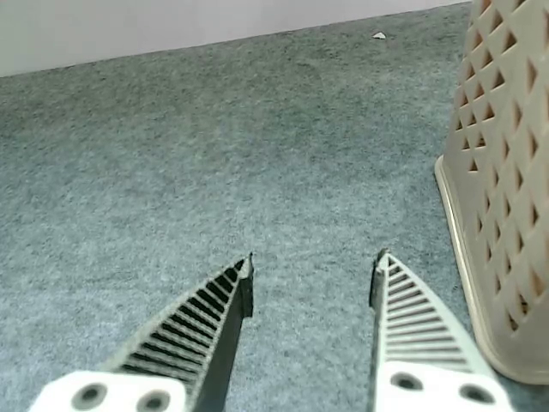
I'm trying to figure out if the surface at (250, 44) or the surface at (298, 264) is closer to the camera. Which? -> surface at (298, 264)
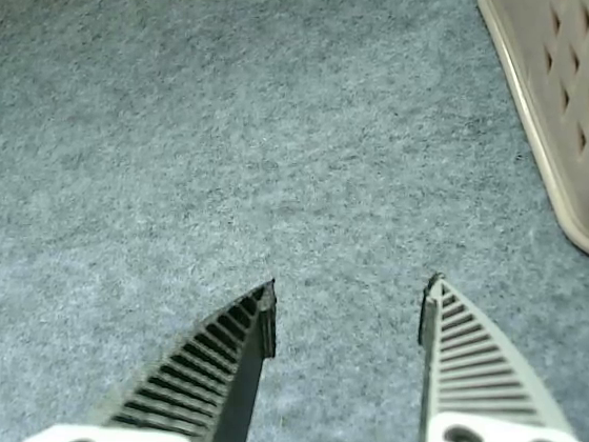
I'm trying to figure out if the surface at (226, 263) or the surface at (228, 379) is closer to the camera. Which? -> surface at (228, 379)
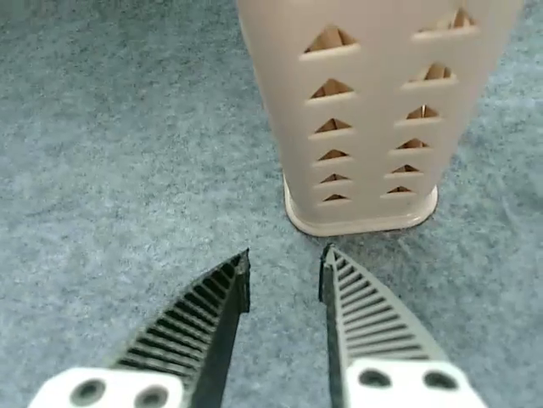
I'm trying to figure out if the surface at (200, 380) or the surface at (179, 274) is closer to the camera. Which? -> surface at (200, 380)
